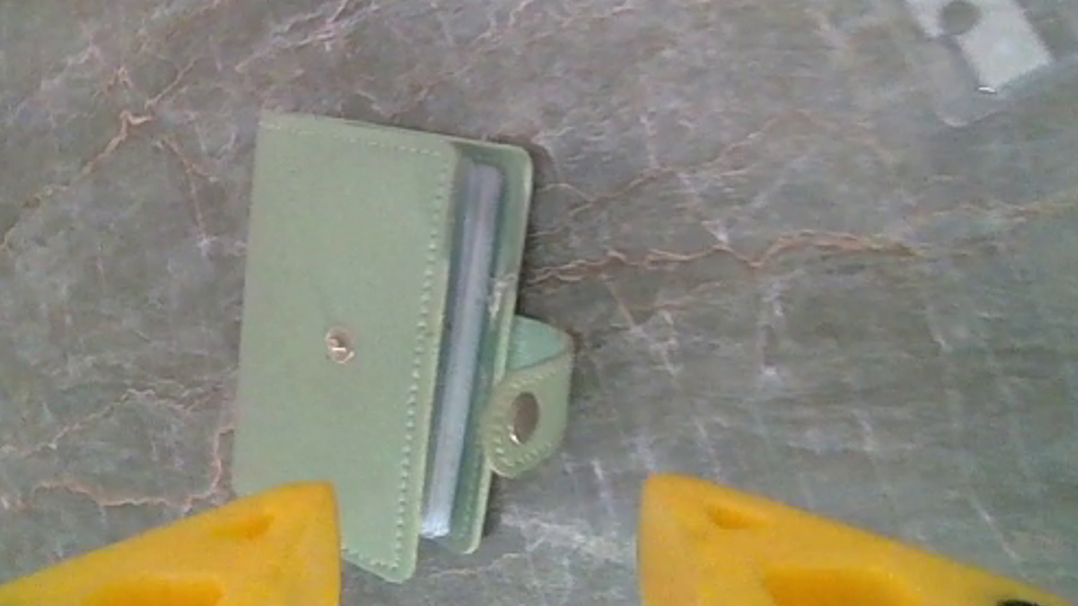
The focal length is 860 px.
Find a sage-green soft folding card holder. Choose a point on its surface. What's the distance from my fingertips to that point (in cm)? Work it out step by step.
Where the fingertips would meet: pixel (484, 513), depth ≈ 9.3 cm
Sage-green soft folding card holder: pixel (353, 204), depth ≈ 20.3 cm
Forward = object depth − fingertip depth = 20.3 − 9.3 = 11.0 cm
Right of the fingertips ≈ -3.1 cm
Down from the fingertips ≈ -3.2 cm
Straight-line distance = √(forward² + right² + down²) = √(11.0² + (-3.1)² + (-3.2)²) = 11.9 cm
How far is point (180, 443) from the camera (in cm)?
27.4
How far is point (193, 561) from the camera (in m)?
0.072
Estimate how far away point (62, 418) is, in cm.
30.3
